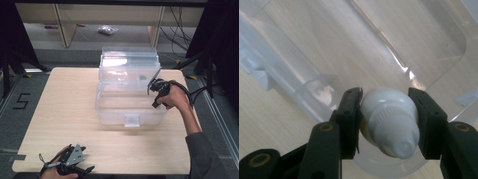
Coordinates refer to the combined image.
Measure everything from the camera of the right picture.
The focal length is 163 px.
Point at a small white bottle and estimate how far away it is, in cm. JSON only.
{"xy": [390, 121], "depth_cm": 7.1}
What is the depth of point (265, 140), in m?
0.215
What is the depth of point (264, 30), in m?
0.199
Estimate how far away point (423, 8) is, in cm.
20.4
